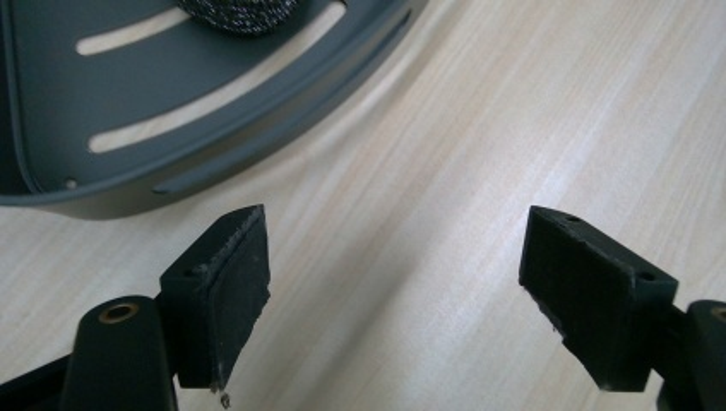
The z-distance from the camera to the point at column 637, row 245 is 163 mm.
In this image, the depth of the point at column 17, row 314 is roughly 133 mm.
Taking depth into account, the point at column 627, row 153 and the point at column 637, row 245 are 42 mm apart.
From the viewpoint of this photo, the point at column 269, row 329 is 142 mm away.
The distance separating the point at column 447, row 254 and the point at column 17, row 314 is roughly 161 mm.
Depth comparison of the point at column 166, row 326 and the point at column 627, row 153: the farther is the point at column 627, row 153.
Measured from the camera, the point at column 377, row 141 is 156 mm away.
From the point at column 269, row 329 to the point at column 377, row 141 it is 86 mm.
